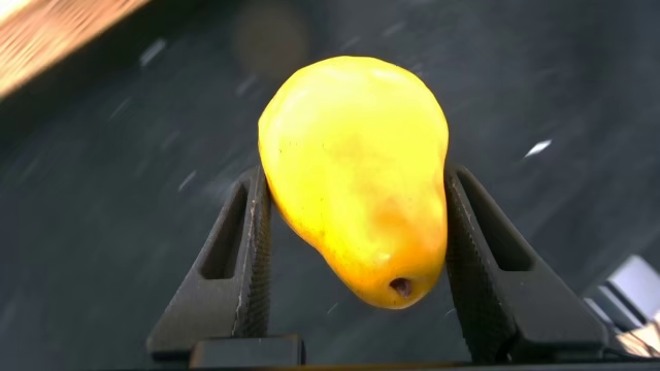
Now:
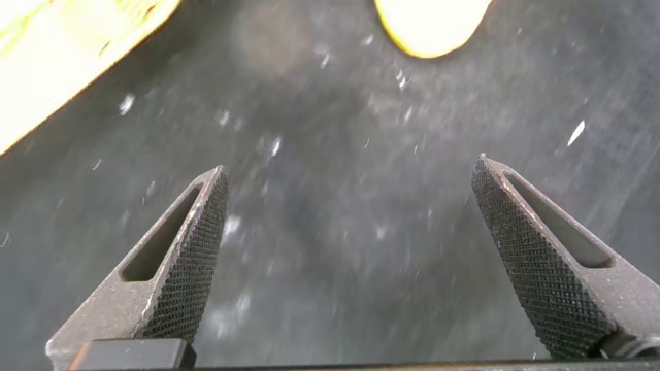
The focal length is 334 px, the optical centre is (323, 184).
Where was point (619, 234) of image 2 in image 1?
[536, 235]
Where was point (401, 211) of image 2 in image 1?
hidden
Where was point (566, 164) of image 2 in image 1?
[519, 175]
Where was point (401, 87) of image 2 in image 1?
hidden
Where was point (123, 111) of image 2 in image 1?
[143, 62]
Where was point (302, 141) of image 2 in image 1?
hidden
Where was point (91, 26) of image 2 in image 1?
out of view
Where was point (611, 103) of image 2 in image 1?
[570, 130]
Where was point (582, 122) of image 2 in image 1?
[543, 142]
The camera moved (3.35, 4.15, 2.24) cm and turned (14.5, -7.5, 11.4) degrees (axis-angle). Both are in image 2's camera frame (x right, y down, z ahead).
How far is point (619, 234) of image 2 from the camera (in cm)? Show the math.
In image 1: (536, 235)
Lens distortion: small
Corrected for the turn = (536, 235) rotated by (-14.5, 7.5, -11.4) degrees = (636, 280)
Disparity in y = 280 − 234 = 46 px
Pixels from centre = 280 − 184 = 96 px
Depth = (focal length × move down − pixels from centre × move ahead) / disparity = (334 × 4.15 − 96 × 2.24) / 46 = (1386.1 − 215.04) / 46 = 1171.06 / 46 = 25.5 cm
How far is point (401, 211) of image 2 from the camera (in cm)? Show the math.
In image 1: hidden, so can't triangulate
Depth ≈ 22.4 cm
